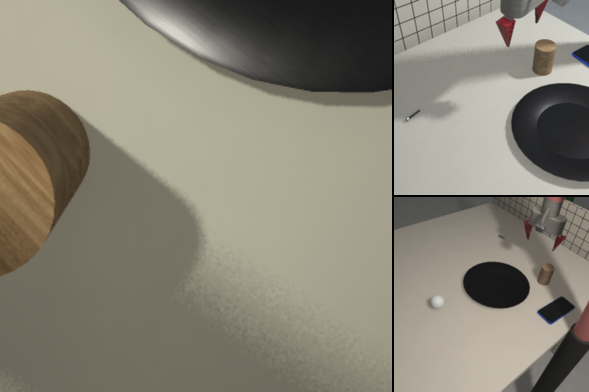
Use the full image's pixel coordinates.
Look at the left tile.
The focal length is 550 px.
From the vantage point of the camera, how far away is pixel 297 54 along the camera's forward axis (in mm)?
216

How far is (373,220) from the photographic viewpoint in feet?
0.822

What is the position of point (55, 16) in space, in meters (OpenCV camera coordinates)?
(-0.057, -0.073, 0.220)

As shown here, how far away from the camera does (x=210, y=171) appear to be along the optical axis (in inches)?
9.47

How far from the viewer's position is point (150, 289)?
254mm

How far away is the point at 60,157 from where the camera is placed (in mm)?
177

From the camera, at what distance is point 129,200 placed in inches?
9.54

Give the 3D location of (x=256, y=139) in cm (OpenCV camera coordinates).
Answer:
(2.6, -2.4, 23.8)

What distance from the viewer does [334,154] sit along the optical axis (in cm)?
24.1

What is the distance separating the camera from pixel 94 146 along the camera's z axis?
0.771 ft

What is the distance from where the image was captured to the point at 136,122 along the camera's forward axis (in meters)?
0.233
